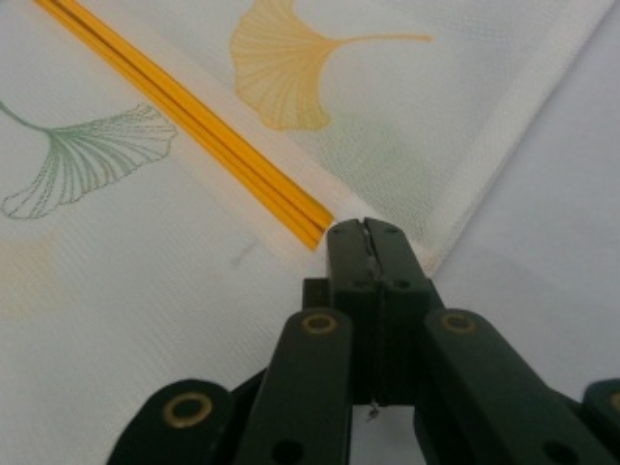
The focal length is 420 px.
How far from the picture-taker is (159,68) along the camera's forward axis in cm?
14.8

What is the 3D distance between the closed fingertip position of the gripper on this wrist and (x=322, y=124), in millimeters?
43

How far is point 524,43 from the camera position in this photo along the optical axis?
4.83 inches

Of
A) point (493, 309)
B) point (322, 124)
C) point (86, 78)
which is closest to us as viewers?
point (493, 309)

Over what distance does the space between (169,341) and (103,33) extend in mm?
122

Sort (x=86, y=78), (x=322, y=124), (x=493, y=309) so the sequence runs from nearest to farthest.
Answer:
(x=493, y=309), (x=322, y=124), (x=86, y=78)

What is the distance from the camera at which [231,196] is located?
0.122 metres

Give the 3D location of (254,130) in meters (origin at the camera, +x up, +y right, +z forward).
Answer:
(0.032, -0.017, 0.133)

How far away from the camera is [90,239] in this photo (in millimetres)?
125

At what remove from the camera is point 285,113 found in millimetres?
132

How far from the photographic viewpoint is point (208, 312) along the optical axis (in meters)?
0.104

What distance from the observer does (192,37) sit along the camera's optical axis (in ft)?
0.489

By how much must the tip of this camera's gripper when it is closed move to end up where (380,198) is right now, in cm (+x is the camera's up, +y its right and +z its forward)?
(1.6, 0.7, 0.6)

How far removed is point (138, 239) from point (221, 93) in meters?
0.056

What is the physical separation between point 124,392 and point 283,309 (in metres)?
0.044

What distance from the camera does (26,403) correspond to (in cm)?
10.7

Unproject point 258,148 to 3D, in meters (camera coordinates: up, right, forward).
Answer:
(0.026, -0.016, 0.131)

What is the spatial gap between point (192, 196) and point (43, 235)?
0.046 metres

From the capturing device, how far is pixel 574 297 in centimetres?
10.1

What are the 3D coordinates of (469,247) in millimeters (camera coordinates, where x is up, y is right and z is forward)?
(-4, 42, 110)

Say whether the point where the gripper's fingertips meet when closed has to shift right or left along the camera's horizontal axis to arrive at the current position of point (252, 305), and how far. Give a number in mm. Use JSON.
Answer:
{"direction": "left", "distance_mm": 27}

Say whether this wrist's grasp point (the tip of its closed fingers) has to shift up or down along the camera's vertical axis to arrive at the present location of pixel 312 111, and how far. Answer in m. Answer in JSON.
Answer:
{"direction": "up", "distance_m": 0.044}

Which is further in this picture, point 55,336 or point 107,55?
point 107,55

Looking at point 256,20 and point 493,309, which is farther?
point 256,20

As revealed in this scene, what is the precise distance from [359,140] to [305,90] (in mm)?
25

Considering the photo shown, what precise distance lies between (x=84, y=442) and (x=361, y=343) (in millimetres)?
75

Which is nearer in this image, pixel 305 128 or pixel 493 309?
pixel 493 309
